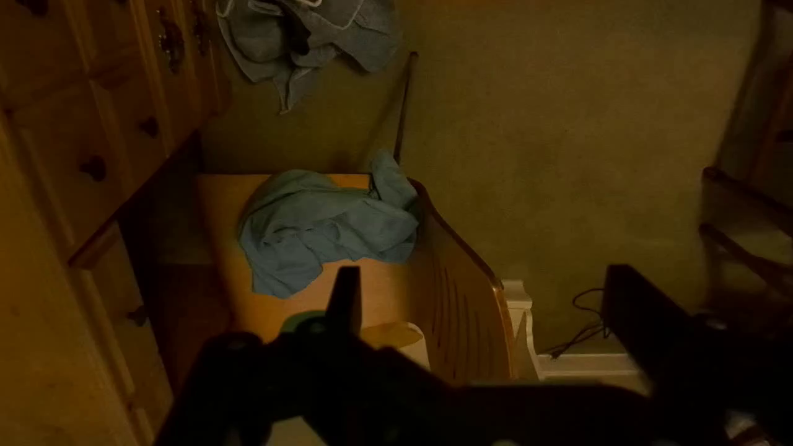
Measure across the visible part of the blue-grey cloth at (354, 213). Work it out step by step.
Actual span ≈ 33.7 cm
Edge pixels: (242, 248), (416, 195)
Span in the image = sqrt((416 - 242)^2 + (248 - 195)^2) = 182 px
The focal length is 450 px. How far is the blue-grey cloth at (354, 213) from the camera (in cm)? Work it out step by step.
Depth = focal length * actual span / span in the image = 450 * 33.7 / 182 = 83.3 cm
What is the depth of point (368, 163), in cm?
125.2
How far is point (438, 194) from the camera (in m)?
1.303
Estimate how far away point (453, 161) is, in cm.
124.9
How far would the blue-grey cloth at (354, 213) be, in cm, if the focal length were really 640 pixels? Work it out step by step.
Depth = focal length * actual span / span in the image = 640 * 33.7 / 182 = 118.5 cm
